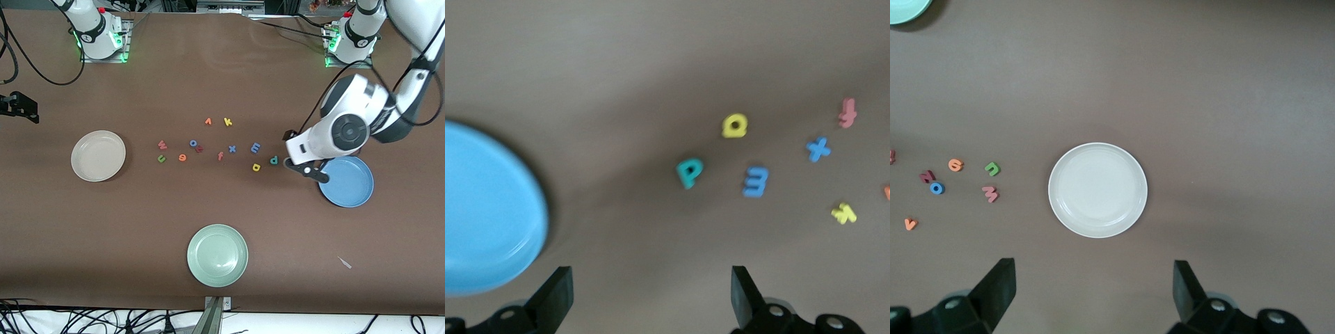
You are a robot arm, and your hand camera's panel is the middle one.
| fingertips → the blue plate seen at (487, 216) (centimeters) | 23 |
